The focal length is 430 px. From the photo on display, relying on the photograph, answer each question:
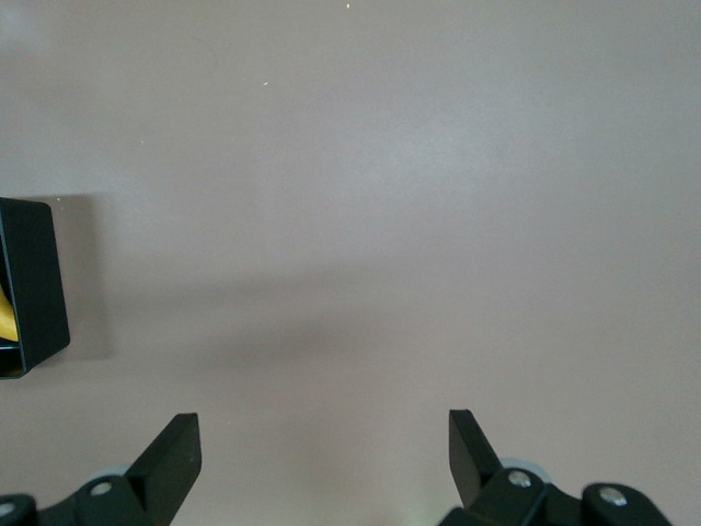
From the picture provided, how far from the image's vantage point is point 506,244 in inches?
24.18

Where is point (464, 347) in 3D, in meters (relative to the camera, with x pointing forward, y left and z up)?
(0.638, -0.168, -0.125)

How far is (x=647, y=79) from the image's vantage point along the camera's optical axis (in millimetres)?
576

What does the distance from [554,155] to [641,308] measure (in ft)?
0.862

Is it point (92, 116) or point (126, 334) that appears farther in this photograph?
point (126, 334)

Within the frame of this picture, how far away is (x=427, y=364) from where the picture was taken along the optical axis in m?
0.644

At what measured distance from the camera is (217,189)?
614 millimetres

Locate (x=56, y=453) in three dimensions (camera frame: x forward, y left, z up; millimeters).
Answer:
(683, 483, -307)

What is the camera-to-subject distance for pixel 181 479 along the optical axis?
133 mm

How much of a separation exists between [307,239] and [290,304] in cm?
10.1

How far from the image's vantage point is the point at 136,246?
0.630m

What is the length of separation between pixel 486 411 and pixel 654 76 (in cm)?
53.2

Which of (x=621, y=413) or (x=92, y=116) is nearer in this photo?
(x=92, y=116)

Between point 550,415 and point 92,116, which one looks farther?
point 550,415

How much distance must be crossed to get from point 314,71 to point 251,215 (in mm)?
220

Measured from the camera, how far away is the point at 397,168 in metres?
0.603

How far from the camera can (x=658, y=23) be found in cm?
56.5

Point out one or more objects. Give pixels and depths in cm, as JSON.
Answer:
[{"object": "box", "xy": [33, 285], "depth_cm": 55.7}]
